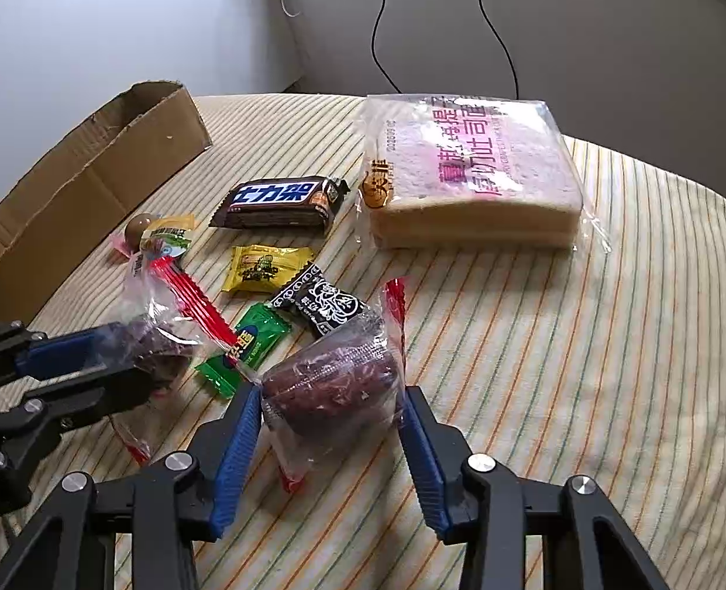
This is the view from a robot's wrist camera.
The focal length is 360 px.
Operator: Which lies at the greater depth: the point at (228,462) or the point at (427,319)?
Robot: the point at (427,319)
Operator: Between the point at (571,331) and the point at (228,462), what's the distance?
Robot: about 0.142 m
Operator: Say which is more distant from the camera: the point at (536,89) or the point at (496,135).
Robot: the point at (536,89)
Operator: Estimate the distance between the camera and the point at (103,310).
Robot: about 0.190 m
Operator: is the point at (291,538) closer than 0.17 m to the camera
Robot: yes
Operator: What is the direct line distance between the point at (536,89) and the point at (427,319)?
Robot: about 0.499 m
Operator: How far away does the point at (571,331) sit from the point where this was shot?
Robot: about 0.139 m
